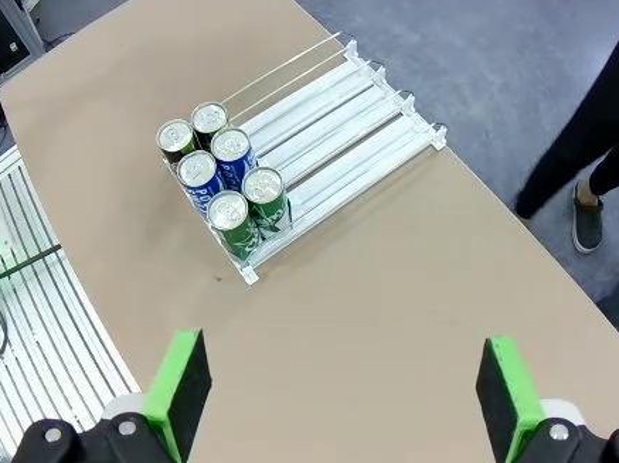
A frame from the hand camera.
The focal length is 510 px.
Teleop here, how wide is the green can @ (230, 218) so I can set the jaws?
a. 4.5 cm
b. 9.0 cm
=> a
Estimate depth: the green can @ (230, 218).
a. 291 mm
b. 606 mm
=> b
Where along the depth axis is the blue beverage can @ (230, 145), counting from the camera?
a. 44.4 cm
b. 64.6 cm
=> b
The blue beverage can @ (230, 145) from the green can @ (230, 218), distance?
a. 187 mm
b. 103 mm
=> b
